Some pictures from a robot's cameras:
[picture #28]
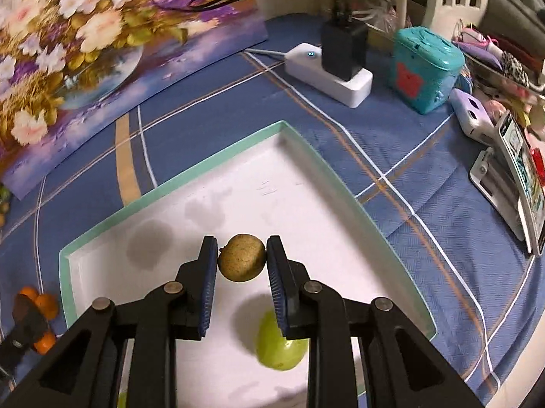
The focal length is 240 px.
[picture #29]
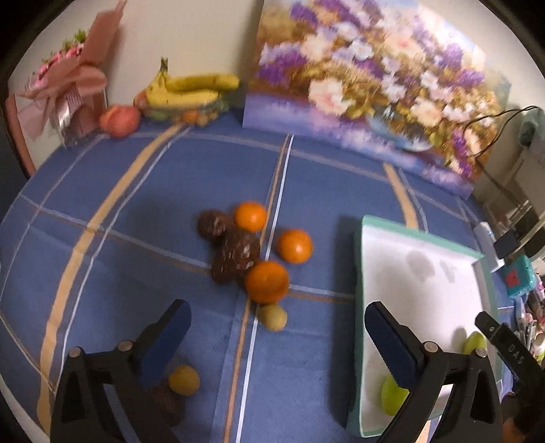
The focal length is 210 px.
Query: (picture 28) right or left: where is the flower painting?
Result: left
